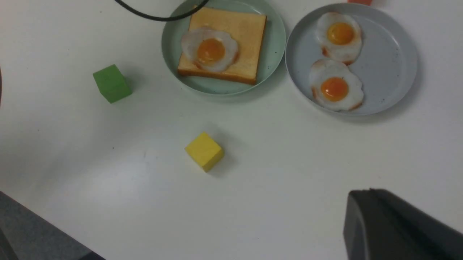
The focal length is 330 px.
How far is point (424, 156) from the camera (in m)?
0.447
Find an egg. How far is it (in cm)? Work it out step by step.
Position in the image: (209, 46)
Endpoints: (181, 41), (237, 57)
Span in pixels = sqrt((237 - 181)^2 + (57 - 41)^2) = 58 px
Actual span: about 8.6 cm
Depth = focal length * actual span / span in pixels = 330 * 8.6 / 58 = 48.9 cm
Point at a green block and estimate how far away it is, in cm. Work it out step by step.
Position in the image: (114, 89)
Endpoints: (104, 68), (119, 99)
Span in pixels = sqrt((119 - 104)^2 + (99 - 68)^2) = 34 px
Actual span: about 4.8 cm
Depth = focal length * actual span / span in pixels = 330 * 4.8 / 34 = 46.6 cm
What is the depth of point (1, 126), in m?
0.480
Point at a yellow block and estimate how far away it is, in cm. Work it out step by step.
Position in the image: (203, 149)
Endpoints: (193, 139), (216, 163)
Span in pixels = sqrt((216 - 193)^2 + (163 - 139)^2) = 33 px
Actual span: about 4.3 cm
Depth = focal length * actual span / span in pixels = 330 * 4.3 / 33 = 43.0 cm
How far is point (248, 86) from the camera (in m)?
0.485
